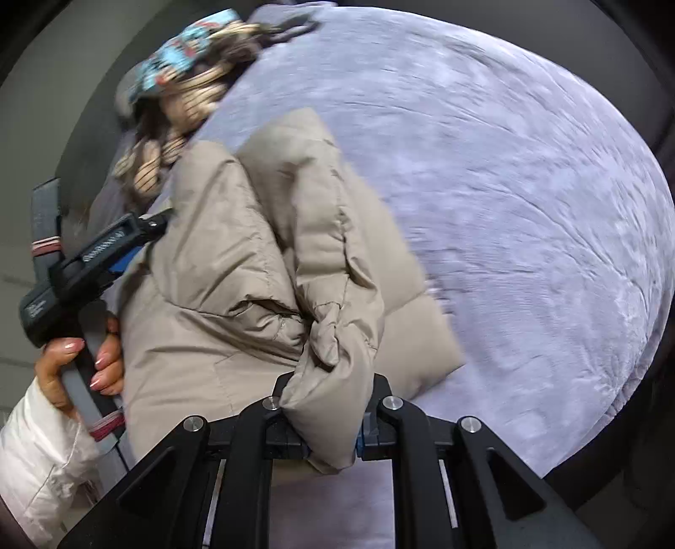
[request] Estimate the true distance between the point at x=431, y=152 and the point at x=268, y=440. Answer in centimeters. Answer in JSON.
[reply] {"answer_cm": 23.6}
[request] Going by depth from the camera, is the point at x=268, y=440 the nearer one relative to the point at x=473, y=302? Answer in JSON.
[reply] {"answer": true}
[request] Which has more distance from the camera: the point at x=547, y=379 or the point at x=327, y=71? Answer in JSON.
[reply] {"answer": "point at x=327, y=71"}
